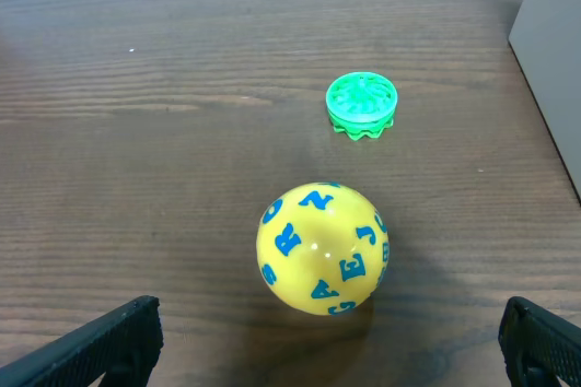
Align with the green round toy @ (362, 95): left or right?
right

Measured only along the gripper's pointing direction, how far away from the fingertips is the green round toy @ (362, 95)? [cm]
19.4

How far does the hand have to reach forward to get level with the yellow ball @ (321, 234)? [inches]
2.3

